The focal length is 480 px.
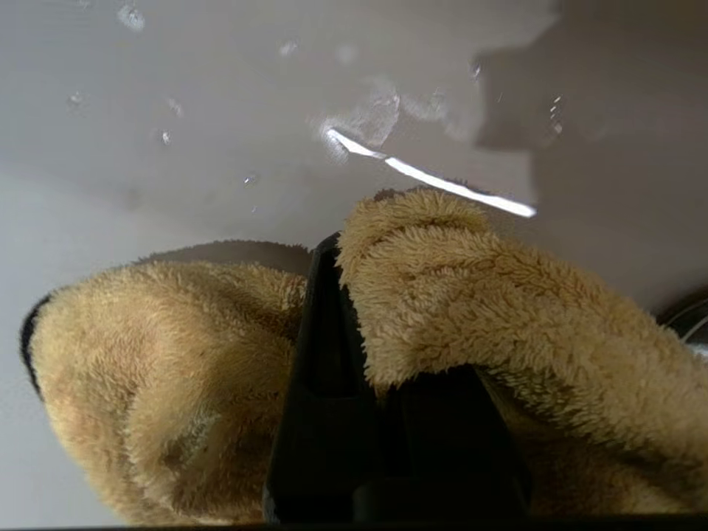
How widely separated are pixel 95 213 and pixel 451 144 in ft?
0.385

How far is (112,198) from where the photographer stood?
15.1 cm

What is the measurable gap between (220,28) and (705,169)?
0.501 feet

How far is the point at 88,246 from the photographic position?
154 millimetres

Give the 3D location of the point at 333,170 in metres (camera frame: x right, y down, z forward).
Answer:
(-0.007, -0.030, 0.151)

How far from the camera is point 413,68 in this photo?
0.144m

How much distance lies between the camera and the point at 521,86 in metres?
0.145

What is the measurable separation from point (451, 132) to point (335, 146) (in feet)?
0.119

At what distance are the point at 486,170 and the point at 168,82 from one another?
10.3 centimetres

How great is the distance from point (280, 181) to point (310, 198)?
0.011 metres

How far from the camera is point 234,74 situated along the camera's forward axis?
0.144m

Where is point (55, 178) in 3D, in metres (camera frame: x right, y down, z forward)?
(-0.098, -0.029, 0.149)

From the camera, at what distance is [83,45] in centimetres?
14.3

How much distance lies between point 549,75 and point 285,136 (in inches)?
3.21

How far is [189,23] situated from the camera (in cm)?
14.1

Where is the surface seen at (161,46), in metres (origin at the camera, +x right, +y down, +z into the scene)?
(-0.060, -0.068, 0.143)

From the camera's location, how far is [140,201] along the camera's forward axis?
15.1cm

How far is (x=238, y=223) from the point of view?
0.155 metres
